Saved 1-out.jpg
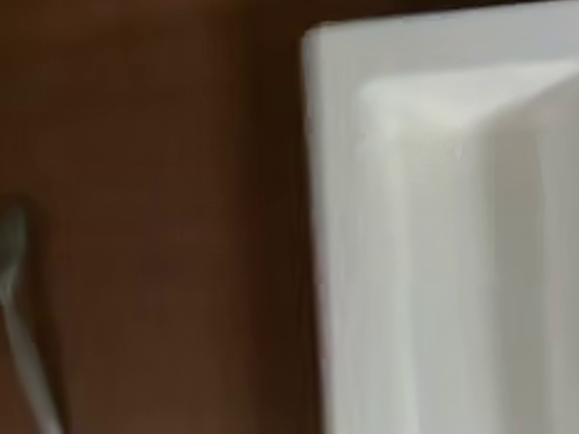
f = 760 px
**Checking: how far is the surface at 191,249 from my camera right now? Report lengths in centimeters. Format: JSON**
{"answer_cm": 32.7}

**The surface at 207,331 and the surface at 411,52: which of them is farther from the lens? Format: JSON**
{"answer": "surface at 207,331"}

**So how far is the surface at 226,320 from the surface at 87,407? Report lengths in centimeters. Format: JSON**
{"answer_cm": 7.5}

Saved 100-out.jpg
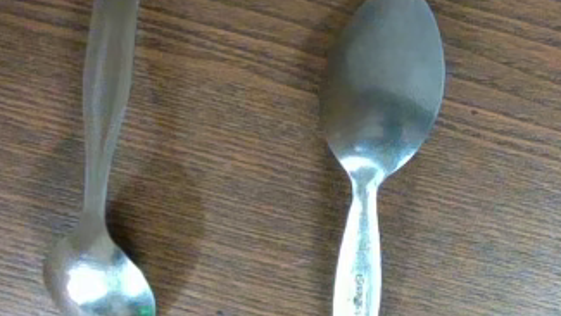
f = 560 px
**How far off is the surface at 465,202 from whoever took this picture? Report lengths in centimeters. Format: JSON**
{"answer_cm": 13.9}

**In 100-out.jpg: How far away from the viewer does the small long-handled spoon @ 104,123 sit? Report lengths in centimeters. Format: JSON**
{"answer_cm": 13.7}

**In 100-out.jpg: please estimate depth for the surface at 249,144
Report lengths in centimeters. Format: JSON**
{"answer_cm": 14.6}

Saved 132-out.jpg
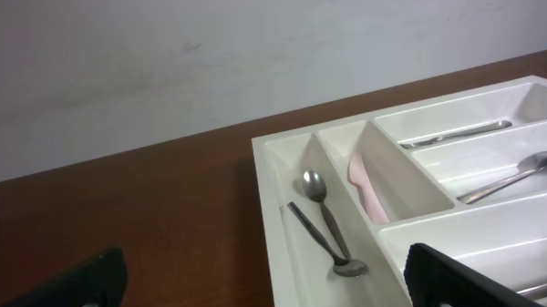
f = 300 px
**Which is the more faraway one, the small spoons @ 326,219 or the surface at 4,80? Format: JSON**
{"answer": "surface at 4,80"}

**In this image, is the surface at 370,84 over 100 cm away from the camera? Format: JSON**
{"answer": false}

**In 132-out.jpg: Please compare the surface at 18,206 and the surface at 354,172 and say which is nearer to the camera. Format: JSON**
{"answer": "surface at 354,172"}

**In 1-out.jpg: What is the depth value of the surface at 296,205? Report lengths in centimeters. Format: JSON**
{"answer_cm": 32.0}

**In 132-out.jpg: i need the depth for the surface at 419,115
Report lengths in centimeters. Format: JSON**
{"answer_cm": 43.8}

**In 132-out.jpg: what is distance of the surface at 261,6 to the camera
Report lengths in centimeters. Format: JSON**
{"answer_cm": 54.0}

